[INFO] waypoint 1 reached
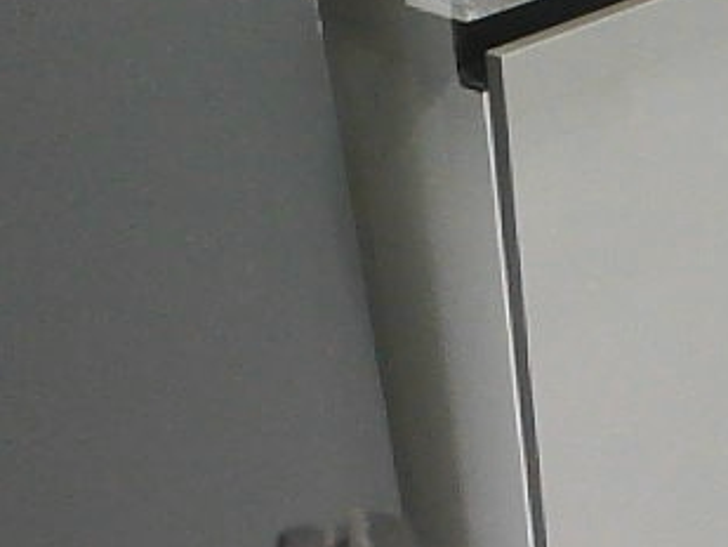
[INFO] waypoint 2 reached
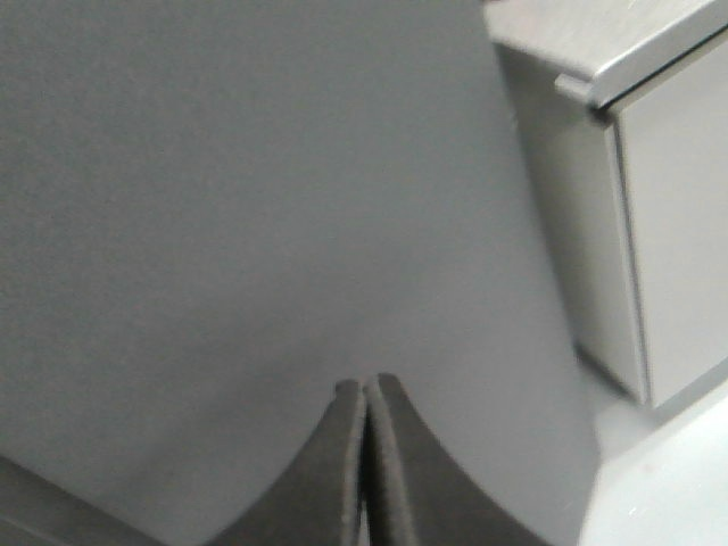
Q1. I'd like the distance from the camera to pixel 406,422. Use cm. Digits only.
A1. 9.2

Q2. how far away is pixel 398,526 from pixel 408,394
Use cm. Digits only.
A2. 31.2

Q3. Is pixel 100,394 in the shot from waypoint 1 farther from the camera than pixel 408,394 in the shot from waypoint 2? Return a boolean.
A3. true

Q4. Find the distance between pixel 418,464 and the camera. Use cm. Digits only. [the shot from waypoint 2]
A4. 8.0

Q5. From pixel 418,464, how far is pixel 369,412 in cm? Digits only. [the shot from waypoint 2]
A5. 1.9

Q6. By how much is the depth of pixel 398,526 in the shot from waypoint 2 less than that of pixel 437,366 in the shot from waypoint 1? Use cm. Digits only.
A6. 83.4

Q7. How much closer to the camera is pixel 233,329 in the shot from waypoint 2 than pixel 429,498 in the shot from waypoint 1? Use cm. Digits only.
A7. 83.1

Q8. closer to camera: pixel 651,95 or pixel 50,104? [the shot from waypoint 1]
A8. pixel 50,104

